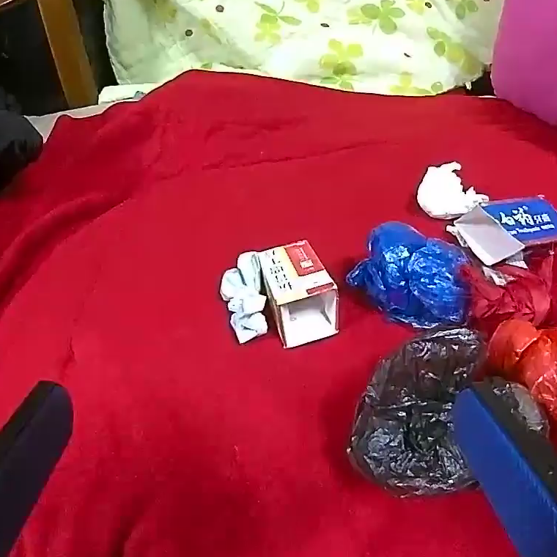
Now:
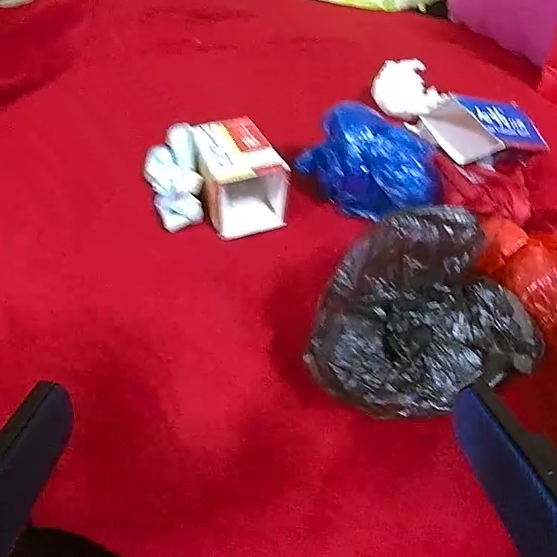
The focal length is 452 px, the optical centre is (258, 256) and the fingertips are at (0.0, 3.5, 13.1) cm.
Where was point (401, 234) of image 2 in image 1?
[415, 355]
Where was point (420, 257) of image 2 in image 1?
[433, 371]
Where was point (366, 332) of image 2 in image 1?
[391, 430]
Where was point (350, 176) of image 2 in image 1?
[391, 290]
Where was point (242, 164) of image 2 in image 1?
[299, 287]
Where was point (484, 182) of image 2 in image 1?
[507, 283]
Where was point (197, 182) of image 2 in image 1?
[262, 302]
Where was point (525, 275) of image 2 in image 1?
[534, 370]
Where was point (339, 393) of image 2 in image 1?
[371, 478]
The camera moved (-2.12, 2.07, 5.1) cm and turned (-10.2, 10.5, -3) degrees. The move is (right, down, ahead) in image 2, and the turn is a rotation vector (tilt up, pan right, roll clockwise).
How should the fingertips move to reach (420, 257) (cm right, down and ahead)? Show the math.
Same point in image 1: (433, 371)
Lens distortion: too large to triangulate
Depth by eye: about 17.1 cm
Right of the camera: about 6.4 cm
Down from the camera: about 0.0 cm
From the fingertips = (right, down, depth) - fingertips = (6.4, 0.0, 17.1) - (0.0, 3.5, 13.1) = (6.4, -3.5, 4.0) cm
Between the fingers? no
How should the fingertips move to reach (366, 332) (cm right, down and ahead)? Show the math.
Same point in image 1: (391, 430)
Lens distortion: too large to triangulate
Depth by eye: about 17.1 cm
Right of the camera: about 4.2 cm
Down from the camera: about 3.0 cm
From the fingertips = (right, down, depth) - fingertips = (4.2, 3.0, 17.1) - (0.0, 3.5, 13.1) = (4.2, -0.5, 4.0) cm
Between the fingers? no
